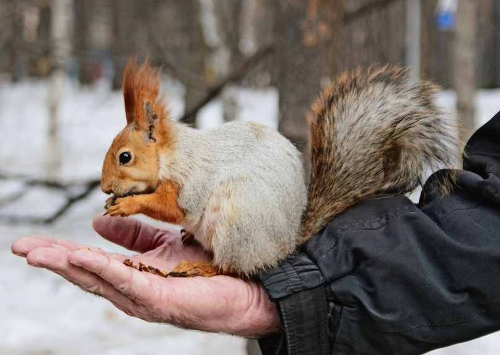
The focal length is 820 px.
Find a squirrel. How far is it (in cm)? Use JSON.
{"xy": [269, 170], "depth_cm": 54.7}
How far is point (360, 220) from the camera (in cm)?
53.0
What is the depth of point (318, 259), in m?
0.524
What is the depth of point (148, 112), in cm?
58.3
